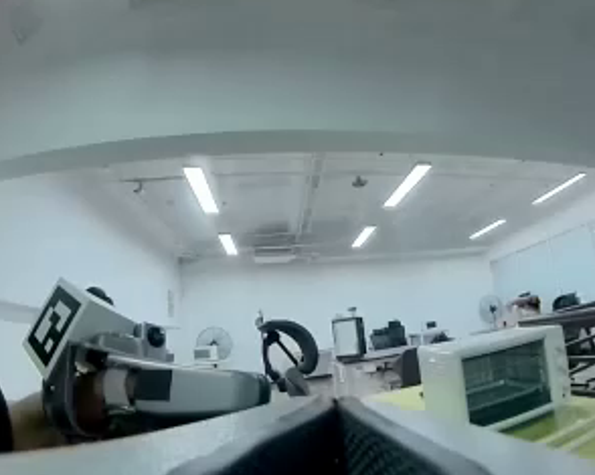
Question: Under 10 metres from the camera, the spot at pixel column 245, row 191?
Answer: Yes.

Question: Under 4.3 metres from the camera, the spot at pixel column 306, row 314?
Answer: No.

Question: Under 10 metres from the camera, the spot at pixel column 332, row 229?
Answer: Yes.

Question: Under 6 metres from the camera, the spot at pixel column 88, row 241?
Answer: Yes.

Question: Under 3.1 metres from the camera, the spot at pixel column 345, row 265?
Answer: No.

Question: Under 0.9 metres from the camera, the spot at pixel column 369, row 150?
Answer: No.

